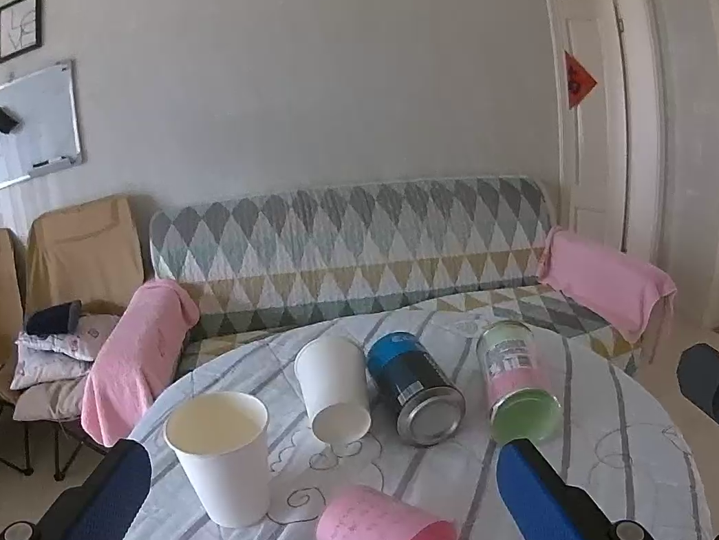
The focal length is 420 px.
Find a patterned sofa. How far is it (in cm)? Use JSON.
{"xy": [365, 252], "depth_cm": 145.2}
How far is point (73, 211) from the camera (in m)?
1.38
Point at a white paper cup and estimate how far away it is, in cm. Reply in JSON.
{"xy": [221, 455], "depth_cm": 24.7}
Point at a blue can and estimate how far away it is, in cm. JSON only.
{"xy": [415, 386], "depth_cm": 34.1}
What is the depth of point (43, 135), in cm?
127.4
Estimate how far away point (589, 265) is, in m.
1.29
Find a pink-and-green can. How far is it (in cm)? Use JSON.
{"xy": [516, 381], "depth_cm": 32.0}
